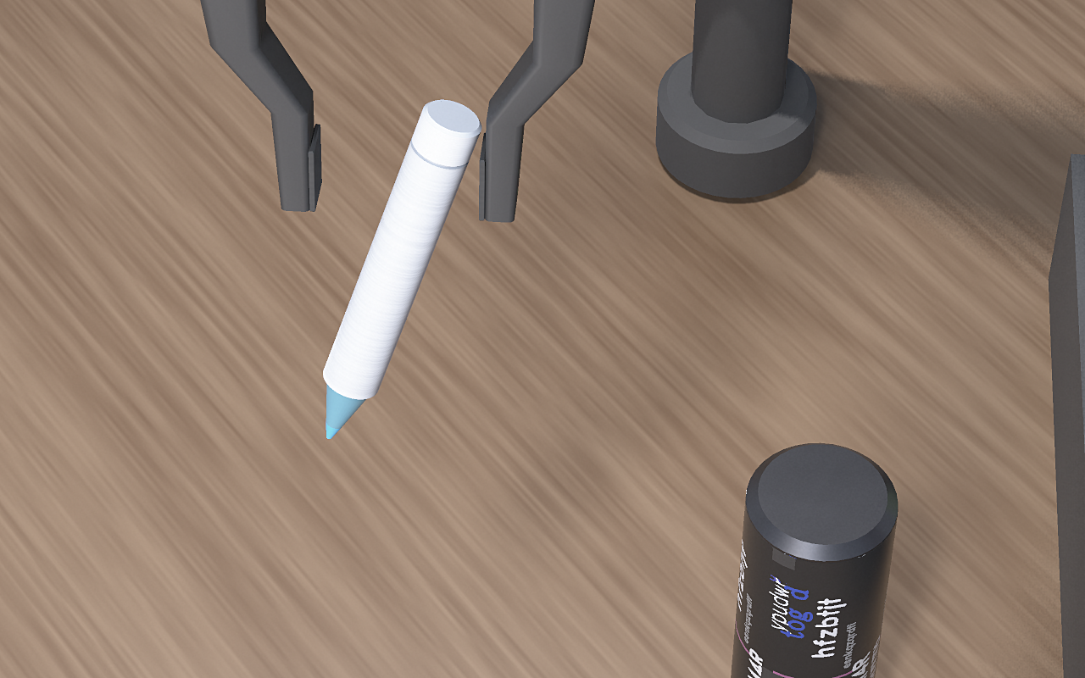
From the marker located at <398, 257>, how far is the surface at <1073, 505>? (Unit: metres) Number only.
0.4
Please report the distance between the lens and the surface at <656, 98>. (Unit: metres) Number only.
1.4
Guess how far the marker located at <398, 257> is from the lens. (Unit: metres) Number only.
0.8
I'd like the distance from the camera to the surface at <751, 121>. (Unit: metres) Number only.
1.4
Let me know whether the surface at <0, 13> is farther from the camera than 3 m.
Nope.
